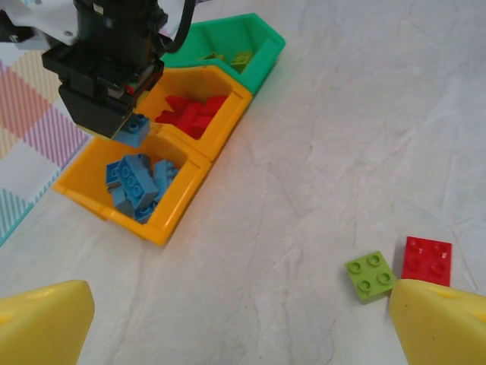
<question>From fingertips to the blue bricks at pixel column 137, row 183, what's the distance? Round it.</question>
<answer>30 centimetres away.</answer>
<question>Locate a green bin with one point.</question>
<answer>column 262, row 57</answer>
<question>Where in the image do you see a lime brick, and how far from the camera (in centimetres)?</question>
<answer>column 372, row 276, 24 centimetres</answer>
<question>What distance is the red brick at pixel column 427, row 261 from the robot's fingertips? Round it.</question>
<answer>20 centimetres in a straight line.</answer>
